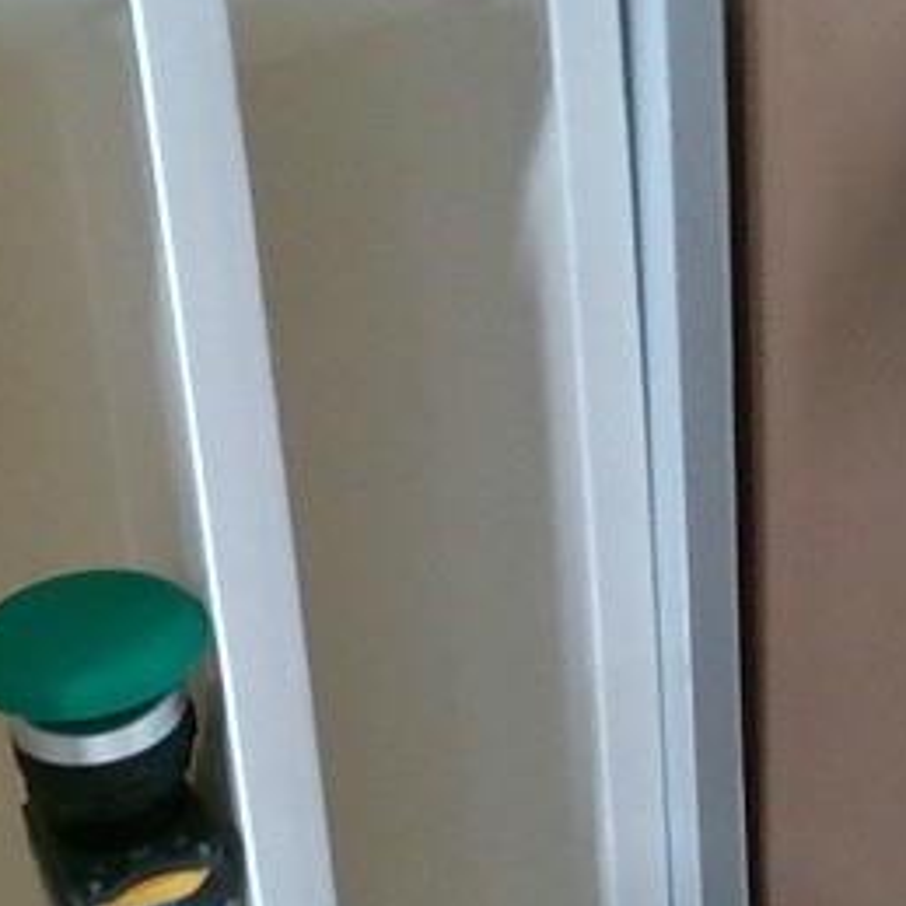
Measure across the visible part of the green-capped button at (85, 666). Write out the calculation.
Real span ≈ 2.8 cm
Endpoints: (85, 571), (85, 736)
Apparent span = 736 - 571 = 165 px
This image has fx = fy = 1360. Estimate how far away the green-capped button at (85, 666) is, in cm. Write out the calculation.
Distance from the camera = focal length · real span / apparent span = 1360 · 2.8 / 165 = 23.1 cm
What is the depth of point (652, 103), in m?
0.21
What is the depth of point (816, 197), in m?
0.20
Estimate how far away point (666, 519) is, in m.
0.23
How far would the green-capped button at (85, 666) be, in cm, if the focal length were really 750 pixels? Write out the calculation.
Distance from the camera = focal length · real span / apparent span = 750 · 2.8 / 165 = 12.7 cm
